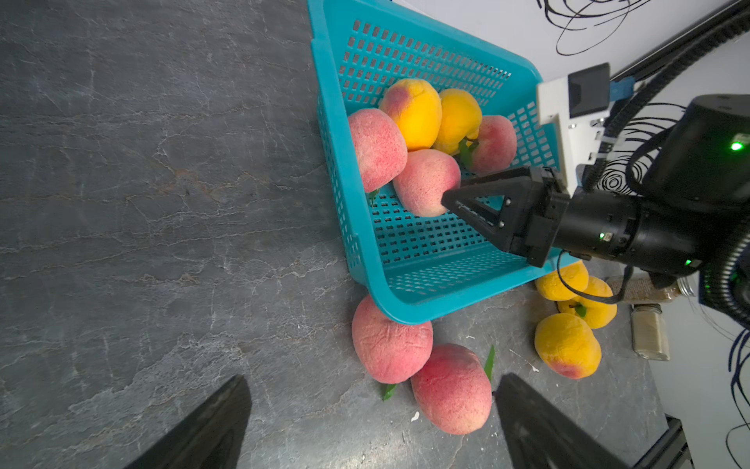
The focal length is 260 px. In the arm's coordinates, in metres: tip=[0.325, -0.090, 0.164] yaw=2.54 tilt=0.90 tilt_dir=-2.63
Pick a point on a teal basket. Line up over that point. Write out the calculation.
Teal basket: at (405, 313)
Where the gripper would land: (281, 352)
Error right in the image ≈ 0.057 m
Error up in the image ≈ 0.027 m
Image right, in the arm's axes = (cos(yaw), sin(yaw)) = (cos(2.54), sin(2.54)) = (-0.824, 0.566)
Image up, in the arm's axes = (-sin(yaw), cos(yaw)) = (-0.566, -0.824)
Move = error right · image right + error up · image up = 0.057 · (-0.824, 0.566) + 0.027 · (-0.566, -0.824) = (-0.062, 0.010) m
Goal = tip + move = (0.325, -0.090) + (-0.062, 0.010) = (0.263, -0.080) m
Distance to move = √((-0.062)² + 0.010²) = 0.063 m
Lined up to begin with (within 0.02 m)? 0.063 ≥ 0.02, so no
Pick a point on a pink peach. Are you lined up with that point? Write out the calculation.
Pink peach: at (424, 182)
Where the gripper would land: (281, 352)
Error right in the image ≈ 0.117 m
Error up in the image ≈ 0.154 m
Image right, in the arm's axes = (cos(yaw), sin(yaw)) = (cos(2.54), sin(2.54)) = (-0.824, 0.566)
Image up, in the arm's axes = (-sin(yaw), cos(yaw)) = (-0.566, -0.824)
Move = error right · image right + error up · image up = 0.117 · (-0.824, 0.566) + 0.154 · (-0.566, -0.824) = (-0.184, -0.061) m
Goal = tip + move = (0.325, -0.090) + (-0.184, -0.061) = (0.141, -0.151) m
Distance to move = √((-0.184)² + (-0.061)²) = 0.194 m
Lined up (within 0.02 m)? 0.194 ≥ 0.02, so no
